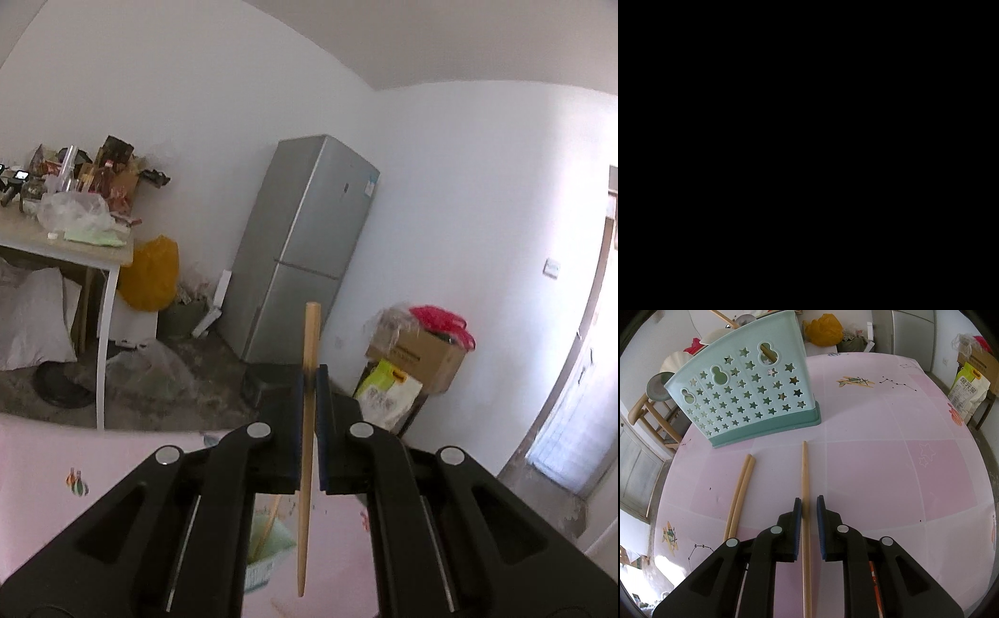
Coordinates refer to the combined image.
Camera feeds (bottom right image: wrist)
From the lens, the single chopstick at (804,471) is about 15 cm away.
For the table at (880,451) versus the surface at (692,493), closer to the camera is the table at (880,451).
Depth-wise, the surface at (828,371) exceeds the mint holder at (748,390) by 13 cm.
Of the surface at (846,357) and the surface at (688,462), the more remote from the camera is the surface at (846,357).
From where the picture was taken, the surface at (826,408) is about 20 cm away.
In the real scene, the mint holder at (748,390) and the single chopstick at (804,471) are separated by 11 cm, point to point.
